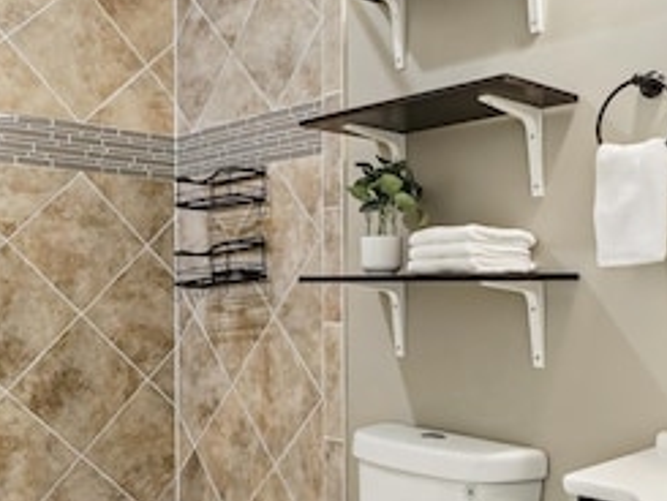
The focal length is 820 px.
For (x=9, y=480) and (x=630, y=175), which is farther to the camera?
(x=9, y=480)

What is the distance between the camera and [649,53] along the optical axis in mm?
1564

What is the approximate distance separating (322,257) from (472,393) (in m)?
0.63

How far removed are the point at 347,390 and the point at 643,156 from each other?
1.08 metres

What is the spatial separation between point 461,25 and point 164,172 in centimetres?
128

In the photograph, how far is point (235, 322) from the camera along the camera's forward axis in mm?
2605

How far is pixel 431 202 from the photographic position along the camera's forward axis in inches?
79.2

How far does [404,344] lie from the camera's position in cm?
205

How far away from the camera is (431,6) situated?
2.04 meters

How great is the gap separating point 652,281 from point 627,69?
0.43 metres

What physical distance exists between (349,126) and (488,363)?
2.22 ft

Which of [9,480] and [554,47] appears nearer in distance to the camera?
[554,47]

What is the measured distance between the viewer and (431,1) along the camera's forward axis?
80.2 inches

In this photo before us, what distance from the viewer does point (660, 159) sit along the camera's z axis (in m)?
1.42

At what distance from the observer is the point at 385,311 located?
2.10m

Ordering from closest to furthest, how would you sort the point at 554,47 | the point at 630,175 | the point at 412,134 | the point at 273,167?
1. the point at 630,175
2. the point at 554,47
3. the point at 412,134
4. the point at 273,167

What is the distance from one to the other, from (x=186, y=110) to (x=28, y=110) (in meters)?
0.50

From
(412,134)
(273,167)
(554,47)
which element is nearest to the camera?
(554,47)

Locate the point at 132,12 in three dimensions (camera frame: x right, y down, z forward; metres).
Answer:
(-0.64, -0.78, 2.81)

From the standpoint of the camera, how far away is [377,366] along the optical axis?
213 cm

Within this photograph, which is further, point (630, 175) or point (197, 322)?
point (197, 322)

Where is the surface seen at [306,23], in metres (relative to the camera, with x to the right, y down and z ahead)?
(-0.07, -0.65, 2.39)

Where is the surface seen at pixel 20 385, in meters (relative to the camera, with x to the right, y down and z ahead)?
(-0.91, 0.40, 2.53)
